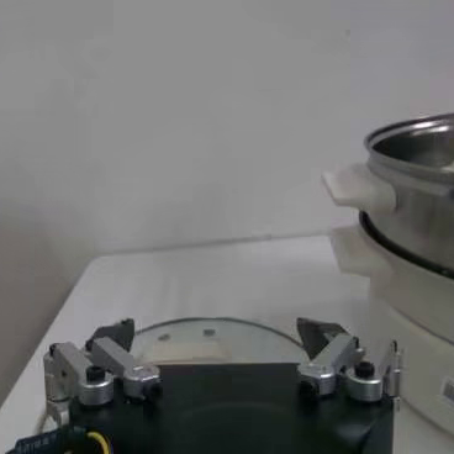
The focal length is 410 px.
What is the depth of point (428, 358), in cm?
31.1
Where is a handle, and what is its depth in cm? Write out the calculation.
Position in the image: (358, 189)
Opposite edges: (327, 189), (394, 189)
Apparent size = 394 − 327 = 67 px
Actual size ≈ 5.1 cm
Depth = focal length × actual size / apparent size = 410 × 5.1 / 67 = 31.2 cm
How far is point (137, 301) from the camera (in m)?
0.574
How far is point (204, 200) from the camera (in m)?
0.698
